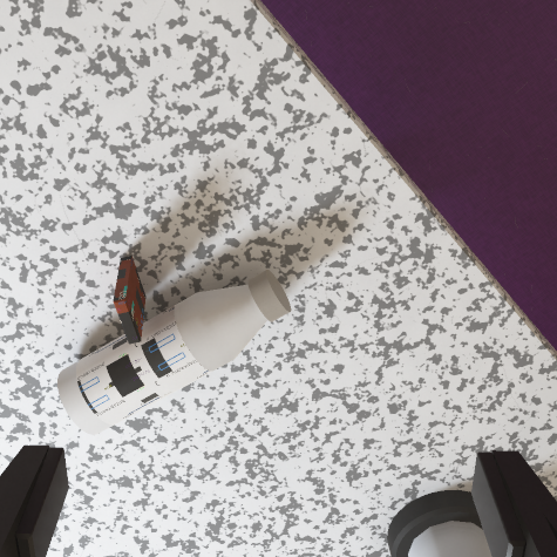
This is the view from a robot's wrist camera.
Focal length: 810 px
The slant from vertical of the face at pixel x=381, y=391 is 90°.
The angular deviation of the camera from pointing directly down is 30°.
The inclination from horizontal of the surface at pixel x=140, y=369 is 27°.
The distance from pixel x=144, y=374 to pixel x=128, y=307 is 2.1 in.
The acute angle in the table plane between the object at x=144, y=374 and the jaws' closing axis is 32°.
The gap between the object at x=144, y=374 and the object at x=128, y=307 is 0.3 in.
